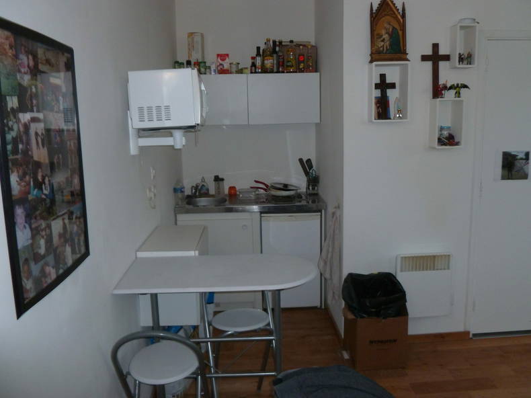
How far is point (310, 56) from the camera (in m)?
3.609
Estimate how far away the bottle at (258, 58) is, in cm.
358.0
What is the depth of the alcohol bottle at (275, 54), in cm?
358.8
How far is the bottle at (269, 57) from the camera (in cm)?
362.5
